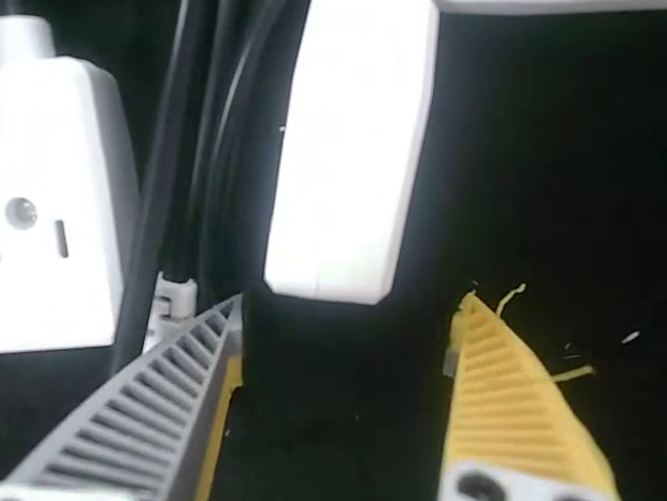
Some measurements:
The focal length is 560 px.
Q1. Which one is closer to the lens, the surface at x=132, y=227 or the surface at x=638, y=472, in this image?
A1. surface at x=132, y=227

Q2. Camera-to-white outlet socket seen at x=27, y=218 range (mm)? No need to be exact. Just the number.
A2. 91

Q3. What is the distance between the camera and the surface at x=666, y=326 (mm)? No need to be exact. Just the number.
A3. 128

